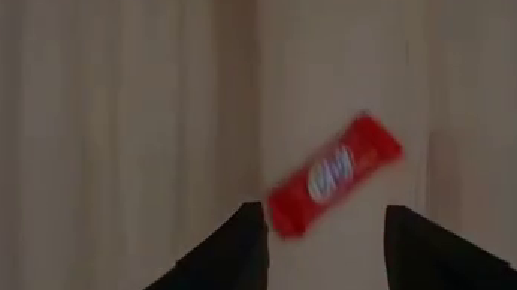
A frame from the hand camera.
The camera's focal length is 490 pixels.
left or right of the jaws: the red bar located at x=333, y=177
right
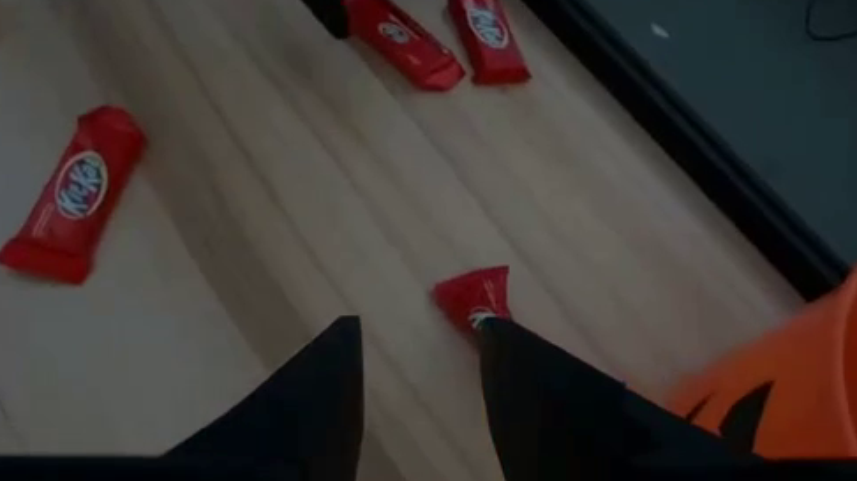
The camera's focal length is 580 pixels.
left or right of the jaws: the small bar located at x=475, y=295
right
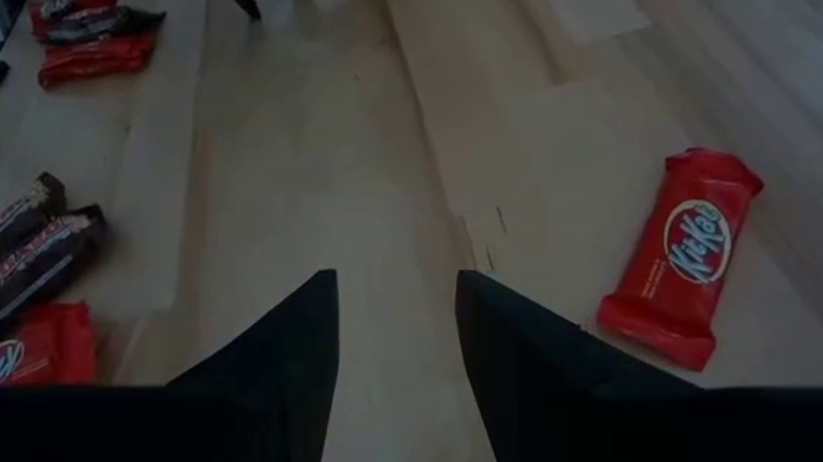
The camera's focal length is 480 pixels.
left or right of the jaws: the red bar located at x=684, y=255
right
